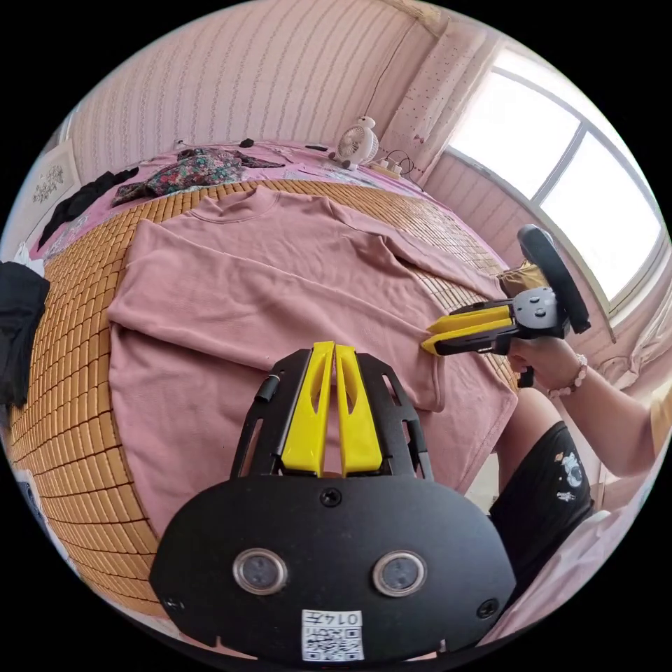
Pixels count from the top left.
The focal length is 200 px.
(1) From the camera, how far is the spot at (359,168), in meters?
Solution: Its depth is about 0.914 m.
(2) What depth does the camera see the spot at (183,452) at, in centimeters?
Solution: The camera is 14.4 cm from the spot at (183,452).
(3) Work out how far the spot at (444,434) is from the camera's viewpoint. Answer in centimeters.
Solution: Looks like 22.9 cm.
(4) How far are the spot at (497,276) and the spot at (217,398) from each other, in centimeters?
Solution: Looks like 89.5 cm.
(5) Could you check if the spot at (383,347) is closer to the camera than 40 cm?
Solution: yes
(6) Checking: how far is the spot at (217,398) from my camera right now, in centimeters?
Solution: Roughly 18.4 cm from the viewpoint.
